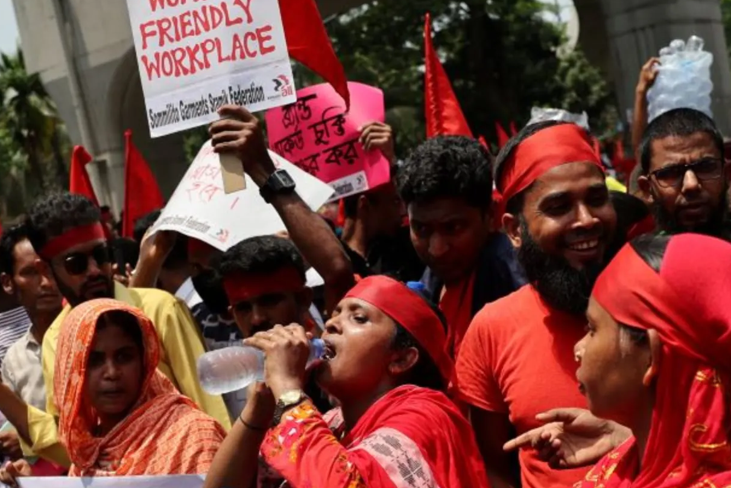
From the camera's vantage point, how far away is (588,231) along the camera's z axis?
3.24 metres

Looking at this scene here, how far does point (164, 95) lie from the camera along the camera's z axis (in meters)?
4.43

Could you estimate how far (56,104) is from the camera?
20881 mm

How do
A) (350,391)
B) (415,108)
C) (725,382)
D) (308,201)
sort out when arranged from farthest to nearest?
(415,108)
(308,201)
(350,391)
(725,382)

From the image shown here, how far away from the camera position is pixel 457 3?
122ft

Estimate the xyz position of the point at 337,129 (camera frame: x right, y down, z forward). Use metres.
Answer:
(-0.14, -0.54, 5.48)

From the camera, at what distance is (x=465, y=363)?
3240 mm

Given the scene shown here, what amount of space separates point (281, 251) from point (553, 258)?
92 centimetres

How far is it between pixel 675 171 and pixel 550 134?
0.69 m

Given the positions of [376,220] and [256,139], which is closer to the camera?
[256,139]

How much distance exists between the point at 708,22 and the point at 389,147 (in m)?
13.0

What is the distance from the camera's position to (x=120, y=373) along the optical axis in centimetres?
344

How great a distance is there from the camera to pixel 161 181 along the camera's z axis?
2110 cm

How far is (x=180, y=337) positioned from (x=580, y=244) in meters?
1.94

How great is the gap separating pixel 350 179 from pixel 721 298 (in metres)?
3.47

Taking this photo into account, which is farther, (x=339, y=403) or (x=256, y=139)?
(x=256, y=139)

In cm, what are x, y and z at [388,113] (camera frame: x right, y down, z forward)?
(66, -387, 3456)

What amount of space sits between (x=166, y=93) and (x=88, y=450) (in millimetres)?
1562

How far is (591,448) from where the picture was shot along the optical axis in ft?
8.76

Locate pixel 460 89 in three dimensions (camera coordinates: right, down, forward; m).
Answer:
(3.03, -4.91, 37.09)

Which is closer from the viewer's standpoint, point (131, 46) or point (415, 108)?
point (131, 46)

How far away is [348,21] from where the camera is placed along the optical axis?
36.3m

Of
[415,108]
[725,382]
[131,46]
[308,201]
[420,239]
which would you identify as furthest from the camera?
[415,108]
